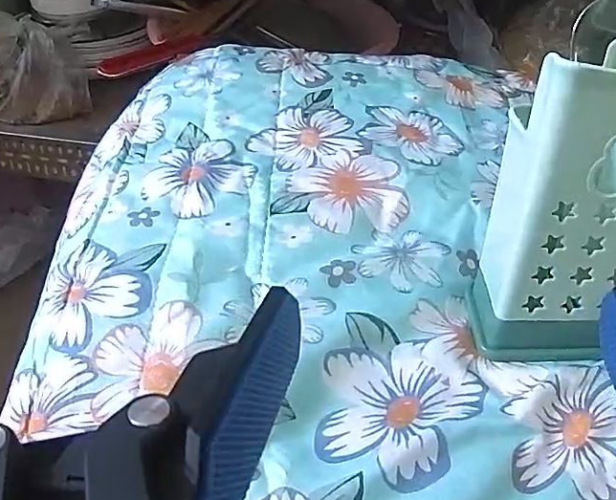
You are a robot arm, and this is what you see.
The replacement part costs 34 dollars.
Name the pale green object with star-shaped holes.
A plastic utensil holder or caddy
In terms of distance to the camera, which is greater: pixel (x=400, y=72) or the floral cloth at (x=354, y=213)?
pixel (x=400, y=72)
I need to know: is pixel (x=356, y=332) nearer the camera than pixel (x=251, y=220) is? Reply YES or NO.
YES
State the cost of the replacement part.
The replacement part costs 34 dollars.
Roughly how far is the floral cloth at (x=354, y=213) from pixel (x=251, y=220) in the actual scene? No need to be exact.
6 cm
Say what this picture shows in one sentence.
A robot or hand-held gripper is over a flower-patterned turquoise cloth with a light green perforated holder on it.
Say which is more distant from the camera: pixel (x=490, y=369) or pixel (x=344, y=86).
pixel (x=344, y=86)
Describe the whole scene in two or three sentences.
A padded-looking turquoise cloth printed with white flowers covers a surface, and a pale green container with star-shaped holes stands on it at the right. A black and blue gripper finger reaches in from the bottom left. Behind the cloth are a red-handled item, some plastic bags and other clutter.
